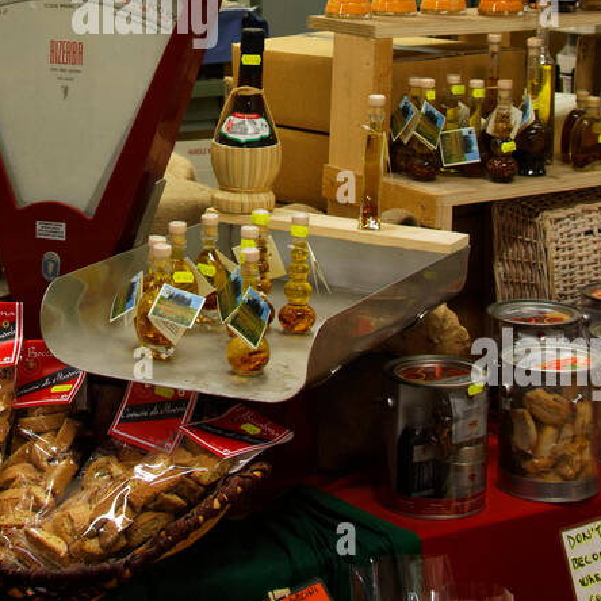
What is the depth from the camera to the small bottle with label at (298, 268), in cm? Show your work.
Edges: (297, 214), (297, 334)
True size parallel to the image plane ≈ 17.0 cm
Apparent size = 334 − 214 = 120 px
Focal length ≈ 1520 px
Depth = focal length × true size ÷ apparent size = 1520 × 17.0 ÷ 120 = 215.3 cm
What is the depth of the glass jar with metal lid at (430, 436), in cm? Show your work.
Edges: (436, 354), (431, 517)
True size parallel to the image plane ≈ 24.7 cm
Apparent size = √((436 − 431)² + (517 − 354)²) = 163 px
Depth = focal length × true size ÷ apparent size = 1520 × 24.7 ÷ 163 = 230.3 cm
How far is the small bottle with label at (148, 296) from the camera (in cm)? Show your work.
Edges: (152, 234), (156, 360)
True size parallel to the image plane ≈ 17.1 cm
Apparent size = √((156 − 152)² + (360 − 234)²) = 126 px
Depth = focal length × true size ÷ apparent size = 1520 × 17.1 ÷ 126 = 206.3 cm
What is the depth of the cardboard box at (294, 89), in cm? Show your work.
Edges: (307, 32), (307, 131)
True size parallel to the image plane ≈ 20.9 cm
Apparent size = 131 − 32 = 99 px
Depth = focal length × true size ÷ apparent size = 1520 × 20.9 ÷ 99 = 320.9 cm
